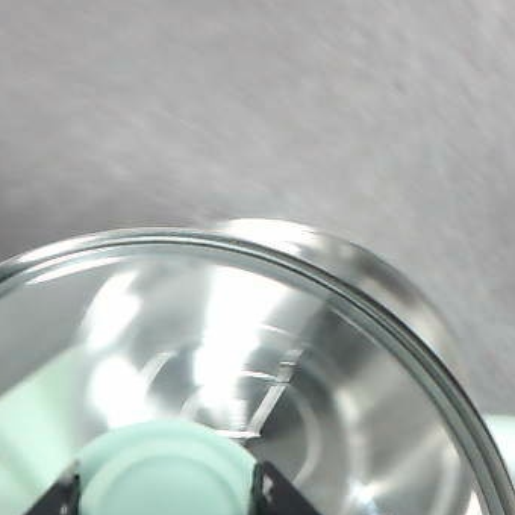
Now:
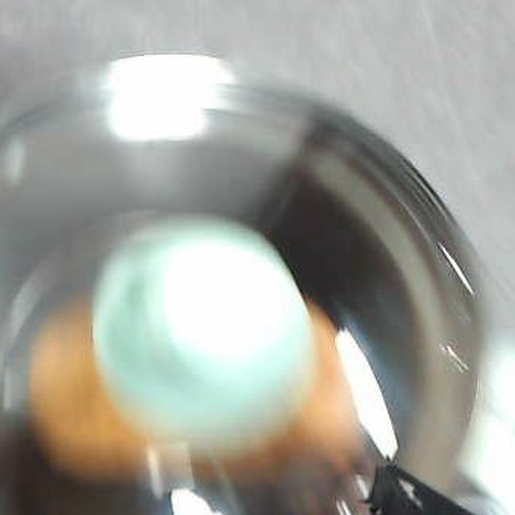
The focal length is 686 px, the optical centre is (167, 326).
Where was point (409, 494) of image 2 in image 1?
on the gripper
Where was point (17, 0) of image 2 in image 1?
[128, 157]
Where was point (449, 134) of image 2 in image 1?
[466, 262]
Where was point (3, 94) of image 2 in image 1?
[117, 225]
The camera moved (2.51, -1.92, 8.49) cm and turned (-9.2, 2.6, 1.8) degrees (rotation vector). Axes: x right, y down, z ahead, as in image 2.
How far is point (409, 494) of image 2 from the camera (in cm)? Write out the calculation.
Same point in image 1: it moves with the camera, so can't triangulate
Estimated depth: about 10.6 cm
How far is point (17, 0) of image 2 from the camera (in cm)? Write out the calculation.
Same point in image 1: (128, 157)
Lens distortion: small
Corrected for the turn = (128, 157) rotated by (9.2, -2.6, -1.8) degrees = (86, 35)
Disparity in x = 86 - 17 = 69 px
Pixels from centre = 86 - 167 = -81 px
Depth = (focal length * move right - pixels from centre * move ahead) / disparity = (686 * 2.51 - (-81) * 8.49) / 69 = (1721.86 - (-687.69)) / 69 = 2409.55 / 69 = 34.9 cm
